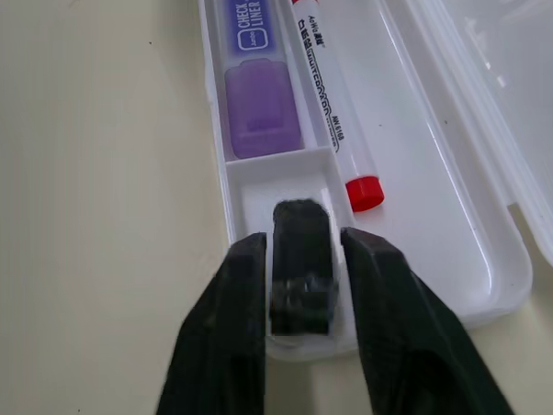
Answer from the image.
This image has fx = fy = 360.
How far apart, point to point, are the surface at (323, 159) and the surface at (245, 107)? Tell me briefly. -> Roughly 34 millimeters in a straight line.
What's the depth to the surface at (197, 170)? Tell me briefly. -> 139 millimeters or so.
Is the surface at (232, 218) less than 300 millimeters out from the lens? Answer yes or no. -> yes
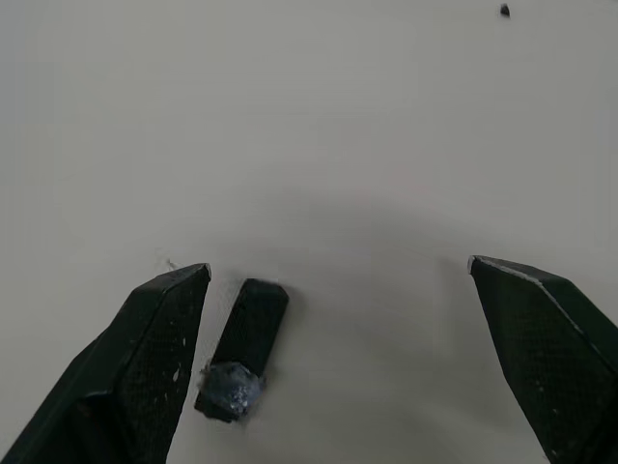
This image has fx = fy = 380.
How far apart, point to point, are the surface at (198, 302) and the surface at (510, 337)? Tell me briefly. -> Roughly 72 millimeters in a straight line.
What's the depth to the surface at (530, 323)? Tell me briefly. -> 75 millimeters or so.
Is the surface at (303, 294) less than 53 millimeters out from the lens? Answer yes or no. -> no
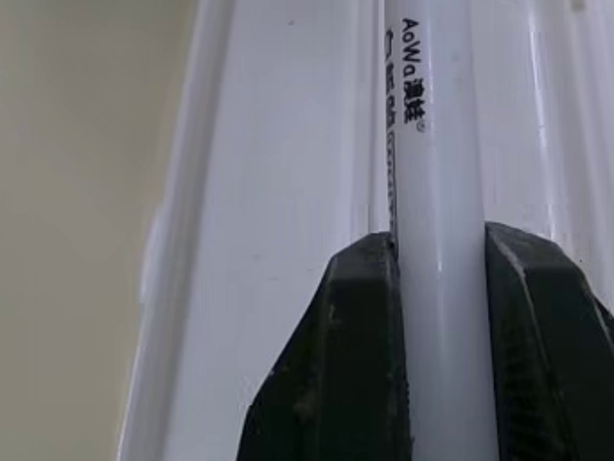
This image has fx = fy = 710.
How far apart, point to point, are the surface at (580, 300) and the surface at (365, 307)? Tell me briefly. -> Roughly 22 millimeters in a straight line.
What's the depth to the surface at (365, 307)? Tell me briefly. -> 74 millimeters or so.
Is the surface at (507, 173) less than 70 millimeters out from the lens? Answer yes or no. -> no
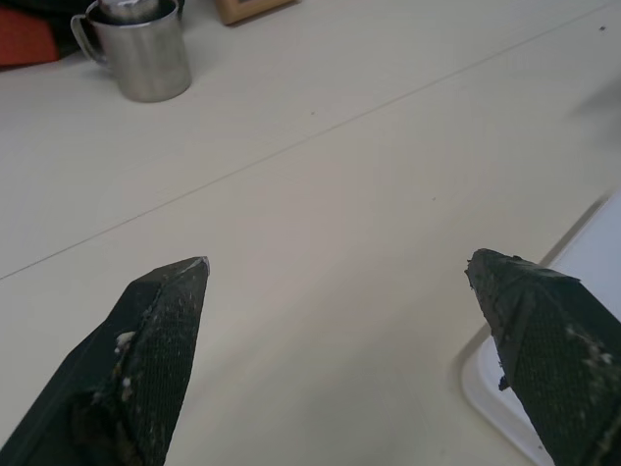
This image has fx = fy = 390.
How far apart, point to point, are the surface at (584, 201) and the surface at (248, 191)? Tell me briefly. -> Roughly 238 millimeters in a straight line.
What's the depth to the surface at (248, 191)? Tell me briefly. -> 282 millimeters or so.
Is the surface at (162, 437) less than 40 millimeters out from the lens? Answer yes or no. -> no
